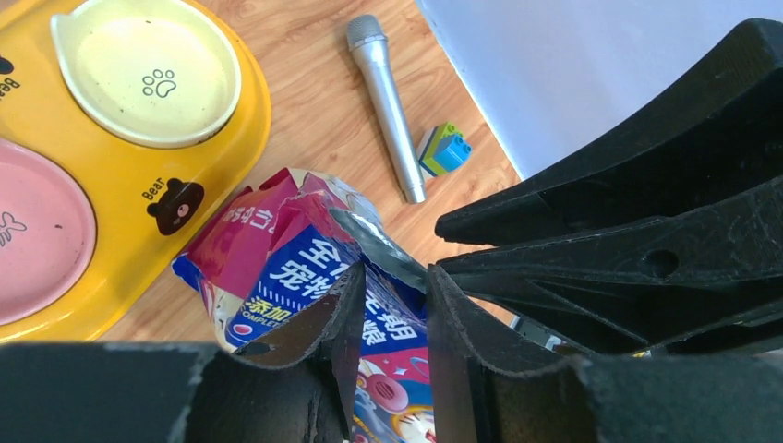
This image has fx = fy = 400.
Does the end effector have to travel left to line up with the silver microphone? Yep.
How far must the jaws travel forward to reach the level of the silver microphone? 377 mm.
